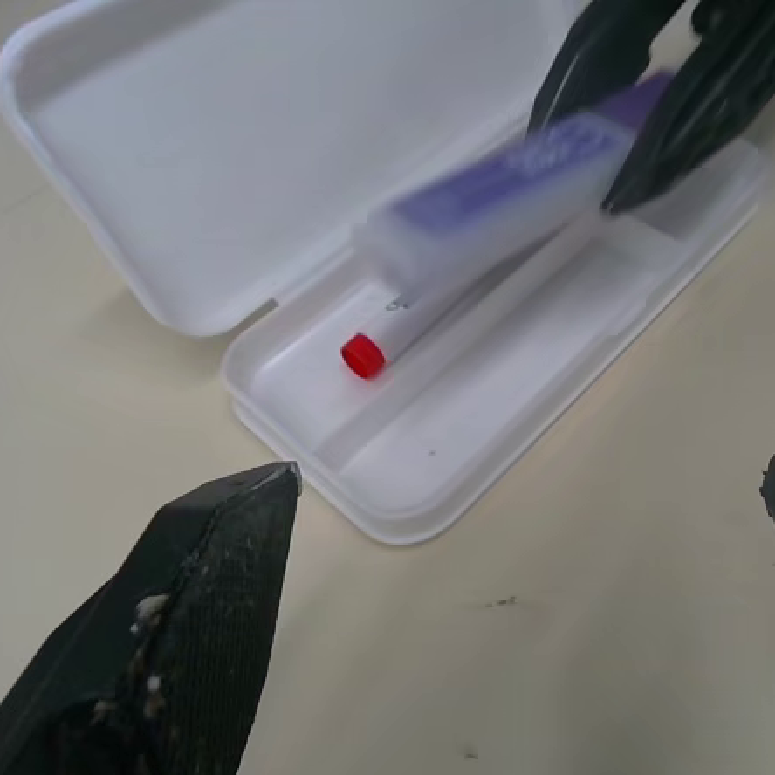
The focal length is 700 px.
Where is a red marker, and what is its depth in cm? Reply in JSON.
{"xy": [367, 353], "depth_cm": 21.2}
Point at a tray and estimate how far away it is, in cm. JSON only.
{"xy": [426, 428], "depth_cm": 20.8}
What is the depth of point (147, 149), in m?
0.184
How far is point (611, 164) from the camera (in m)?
0.196
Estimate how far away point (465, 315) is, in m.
0.230
